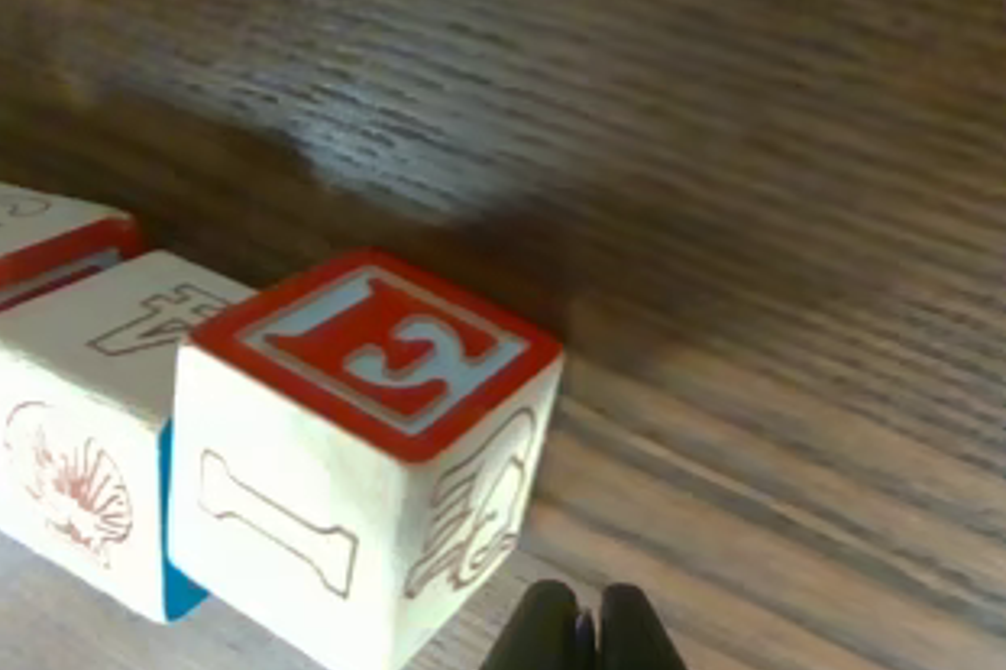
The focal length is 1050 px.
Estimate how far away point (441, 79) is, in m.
0.12
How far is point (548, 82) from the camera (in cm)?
11.2
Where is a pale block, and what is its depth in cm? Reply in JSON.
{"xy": [370, 386], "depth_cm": 10.5}
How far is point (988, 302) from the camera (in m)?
0.10
